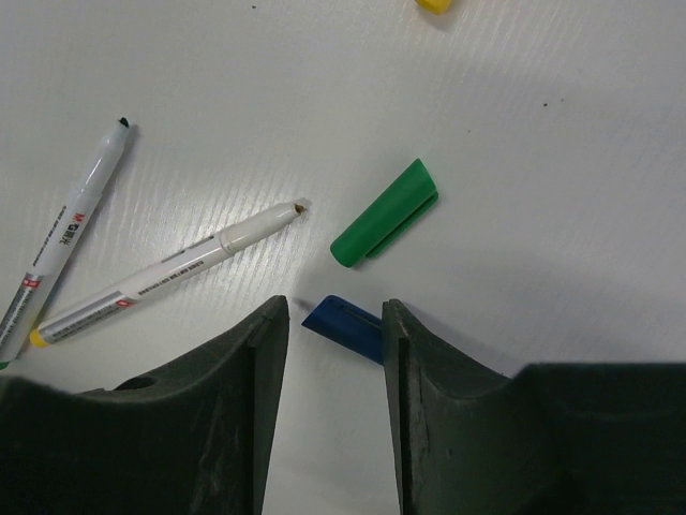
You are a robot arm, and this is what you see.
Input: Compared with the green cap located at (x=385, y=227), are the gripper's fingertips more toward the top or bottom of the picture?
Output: bottom
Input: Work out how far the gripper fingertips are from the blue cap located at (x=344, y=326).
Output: 0.9 cm
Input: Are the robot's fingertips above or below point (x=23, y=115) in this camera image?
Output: below
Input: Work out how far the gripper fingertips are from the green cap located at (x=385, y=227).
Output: 3.2 cm
